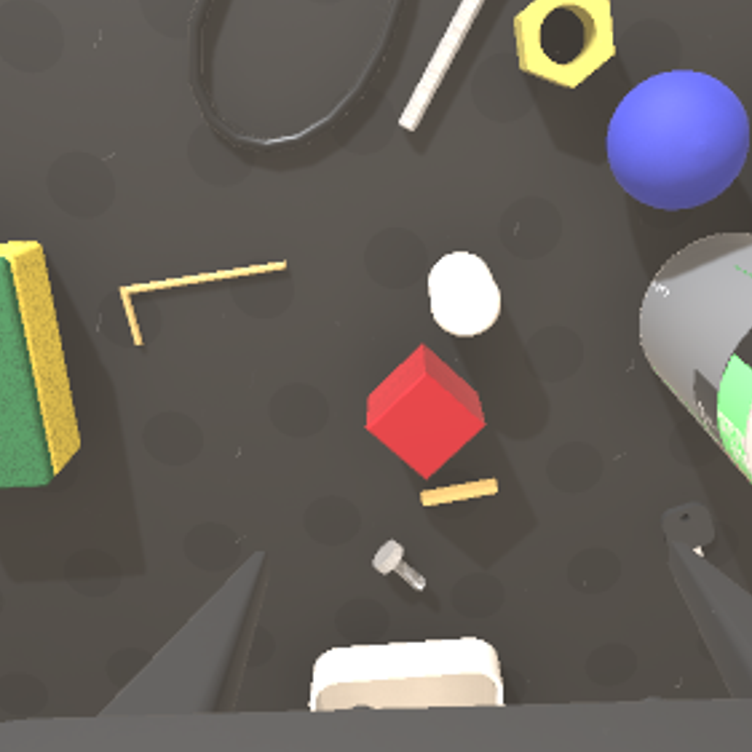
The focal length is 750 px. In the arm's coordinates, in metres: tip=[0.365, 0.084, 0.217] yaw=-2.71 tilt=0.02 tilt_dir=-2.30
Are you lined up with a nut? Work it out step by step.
Nut: at (592, 25)
Going straight down, the gripper lands at: (432, 303)
Gap right in the image ≈ 0.059 m
Gap up in the image ≈ 0.109 m
Image right, in the arm's axes = (cos(yaw), sin(yaw)) = (cos(-2.71), sin(-2.71)) = (-0.908, -0.418)
Image up, in the arm's axes = (-sin(yaw), cos(yaw)) = (0.418, -0.908)
Move = gap right × image right + gap up × image up = 0.059 × (-0.908, -0.418) + 0.109 × (0.418, -0.908) = (-0.008, -0.124) m
Target = tip + move = (0.365, 0.084) + (-0.008, -0.124) = (0.357, -0.040) m
Length of the move = √((-0.008)² + (-0.124)²) = 0.124 m
Lined up (within 0.02 m)? 0.124 ≥ 0.02, so no
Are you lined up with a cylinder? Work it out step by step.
Cylinder: at (464, 295)
Going straight down, the gripper lands at: (432, 303)
Gap right in the image ≈ 0.011 m
Gap up in the image ≈ 0.012 m
Image right, in the arm's axes = (cos(yaw), sin(yaw)) = (cos(-2.71), sin(-2.71)) = (-0.908, -0.418)
Image up, in the arm's axes = (-sin(yaw), cos(yaw)) = (0.418, -0.908)
Move = gap right × image right + gap up × image up = 0.011 × (-0.908, -0.418) + 0.012 × (0.418, -0.908) = (-0.005, -0.015) m
Target = tip + move = (0.365, 0.084) + (-0.005, -0.015) = (0.360, 0.069) m
Length of the move = √((-0.005)² + (-0.015)²) = 0.016 m
Lined up (within 0.02 m)? 0.016 < 0.02, so yes
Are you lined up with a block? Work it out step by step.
Block: at (424, 413)
Going straight down, the gripper lands at: (432, 303)
Gap right in the image ≈ -0.005 m
Gap up in the image ≈ -0.034 m
Image right, in the arm's axes = (cos(yaw), sin(yaw)) = (cos(-2.71), sin(-2.71)) = (-0.908, -0.418)
Image up, in the arm's axes = (-sin(yaw), cos(yaw)) = (0.418, -0.908)
Move = gap right × image right + gap up × image up = -0.005 × (-0.908, -0.418) + (-0.034) × (0.418, -0.908) = (-0.010, 0.033) m
Target = tip + move = (0.365, 0.084) + (-0.010, 0.033) = (0.355, 0.117) m
Length of the move = √((-0.010)² + 0.033²) = 0.034 m
Lined up (within 0.02 m)? 0.034 ≥ 0.02, so no
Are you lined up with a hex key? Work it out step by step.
Hex key: at (183, 282)
Going straight down, the gripper lands at: (432, 303)
Gap right in the image ≈ -0.101 m
Gap up in the image ≈ 0.012 m
Image right, in the arm's axes = (cos(yaw), sin(yaw)) = (cos(-2.71), sin(-2.71)) = (-0.908, -0.418)
Image up, in the arm's axes = (-sin(yaw), cos(yaw)) = (0.418, -0.908)
Move = gap right × image right + gap up × image up = -0.101 × (-0.908, -0.418) + 0.012 × (0.418, -0.908) = (0.097, 0.031) m
Target = tip + move = (0.365, 0.084) + (0.097, 0.031) = (0.462, 0.115) m
Length of the move = √(0.097² + 0.031²) = 0.102 m
Lined up (within 0.02 m)? 0.102 ≥ 0.02, so no
